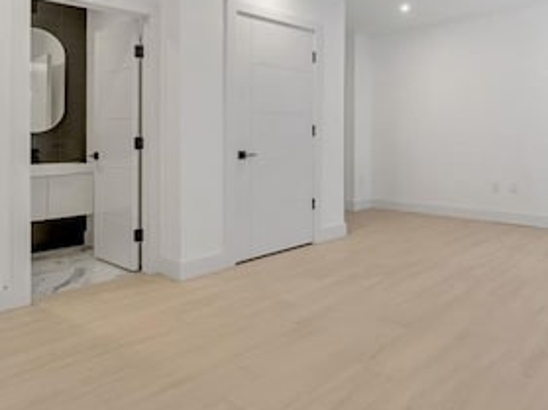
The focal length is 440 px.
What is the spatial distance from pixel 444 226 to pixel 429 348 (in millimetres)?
3141

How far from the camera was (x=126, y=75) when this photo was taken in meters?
3.98

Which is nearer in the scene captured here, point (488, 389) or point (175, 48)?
point (488, 389)

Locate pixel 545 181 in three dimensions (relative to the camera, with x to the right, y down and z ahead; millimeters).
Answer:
(3182, -260, 4628)

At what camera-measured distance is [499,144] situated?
5002 millimetres

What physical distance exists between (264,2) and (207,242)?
216 centimetres

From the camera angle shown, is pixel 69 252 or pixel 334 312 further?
pixel 69 252

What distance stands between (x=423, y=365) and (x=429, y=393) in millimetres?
228

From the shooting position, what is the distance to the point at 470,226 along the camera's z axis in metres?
5.00

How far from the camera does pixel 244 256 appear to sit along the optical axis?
411 cm

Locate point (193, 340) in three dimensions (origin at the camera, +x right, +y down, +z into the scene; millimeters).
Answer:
(-366, 687, 2639)

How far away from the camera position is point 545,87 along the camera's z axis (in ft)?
14.7

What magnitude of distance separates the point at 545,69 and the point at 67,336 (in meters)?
5.00

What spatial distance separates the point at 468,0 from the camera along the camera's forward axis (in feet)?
14.6

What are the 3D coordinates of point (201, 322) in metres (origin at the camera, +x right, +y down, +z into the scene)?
(-0.36, 0.65, 2.87)

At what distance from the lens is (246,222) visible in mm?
4103

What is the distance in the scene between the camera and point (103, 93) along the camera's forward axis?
14.1 feet

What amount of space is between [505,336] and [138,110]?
3209mm

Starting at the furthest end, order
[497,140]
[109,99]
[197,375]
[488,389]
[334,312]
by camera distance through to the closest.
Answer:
[497,140], [109,99], [334,312], [197,375], [488,389]

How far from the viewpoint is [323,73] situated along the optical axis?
451 centimetres

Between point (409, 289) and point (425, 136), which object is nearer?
point (409, 289)

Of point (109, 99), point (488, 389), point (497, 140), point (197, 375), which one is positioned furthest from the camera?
point (497, 140)

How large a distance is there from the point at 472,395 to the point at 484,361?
0.30 meters
